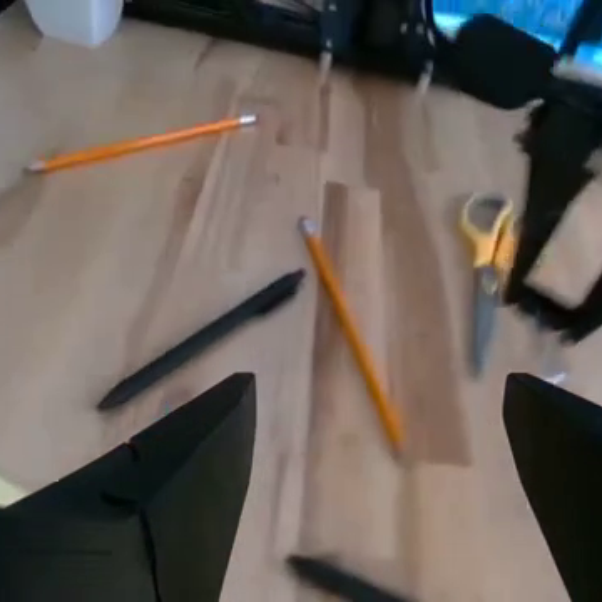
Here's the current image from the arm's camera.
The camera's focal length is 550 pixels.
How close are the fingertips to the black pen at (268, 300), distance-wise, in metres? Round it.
Around 0.22 m
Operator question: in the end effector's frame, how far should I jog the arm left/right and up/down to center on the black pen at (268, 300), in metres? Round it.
Left by 0.05 m, then down by 0.06 m
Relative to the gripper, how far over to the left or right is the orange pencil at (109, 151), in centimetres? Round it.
Left by 17 cm
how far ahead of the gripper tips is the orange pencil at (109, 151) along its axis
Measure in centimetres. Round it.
Around 31 cm
